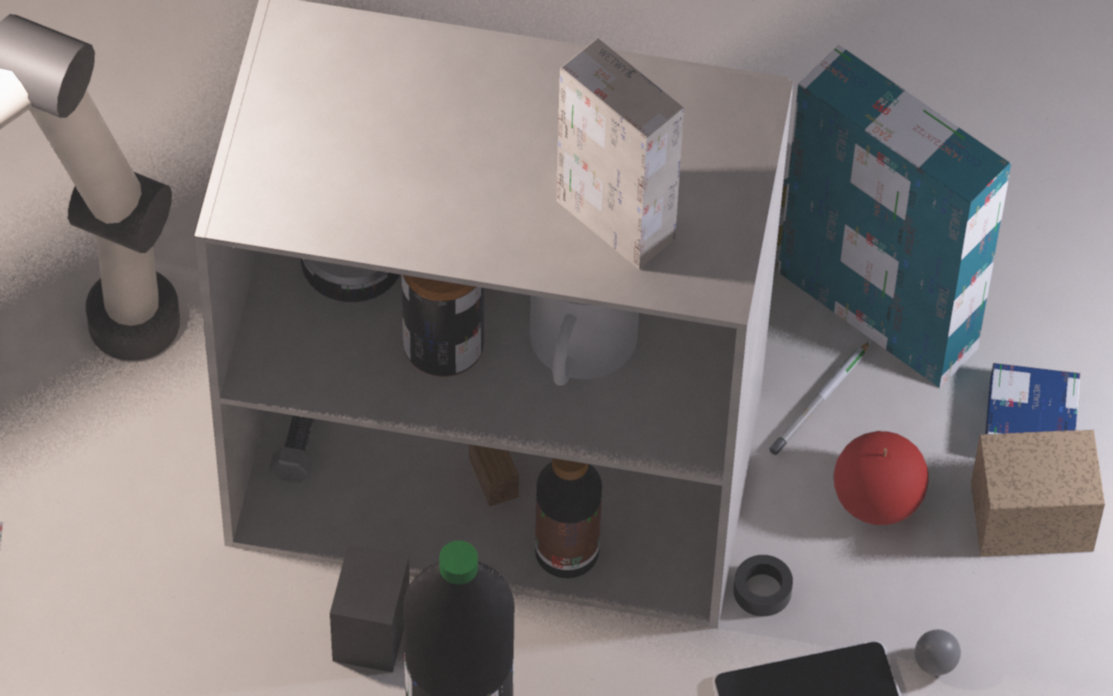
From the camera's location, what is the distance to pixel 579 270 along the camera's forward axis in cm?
338.4

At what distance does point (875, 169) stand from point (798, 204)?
14.3 centimetres

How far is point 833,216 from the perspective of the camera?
3.820 m

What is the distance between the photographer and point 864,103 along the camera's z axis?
3.703 metres

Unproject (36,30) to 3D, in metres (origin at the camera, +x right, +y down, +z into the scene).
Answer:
(-0.403, -0.245, 3.434)

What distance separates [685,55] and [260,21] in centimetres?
67.8

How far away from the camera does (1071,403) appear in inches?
151.80

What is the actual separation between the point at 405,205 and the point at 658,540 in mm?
515

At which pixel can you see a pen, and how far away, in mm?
[818,399], 3876 mm

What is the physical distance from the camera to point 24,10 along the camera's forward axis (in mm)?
4099

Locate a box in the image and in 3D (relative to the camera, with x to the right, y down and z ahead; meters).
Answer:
(618,152), at (0.046, -0.145, 3.285)

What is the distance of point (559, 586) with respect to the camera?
3774 millimetres

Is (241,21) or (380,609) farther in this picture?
(241,21)

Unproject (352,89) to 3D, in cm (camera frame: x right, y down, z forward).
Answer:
(-16.0, -20.2, 347.2)

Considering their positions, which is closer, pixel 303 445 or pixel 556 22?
pixel 303 445

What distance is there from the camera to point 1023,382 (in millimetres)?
3866

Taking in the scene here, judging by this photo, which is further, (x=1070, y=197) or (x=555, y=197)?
(x=1070, y=197)

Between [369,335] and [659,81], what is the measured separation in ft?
1.116

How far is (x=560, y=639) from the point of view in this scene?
147.83 inches
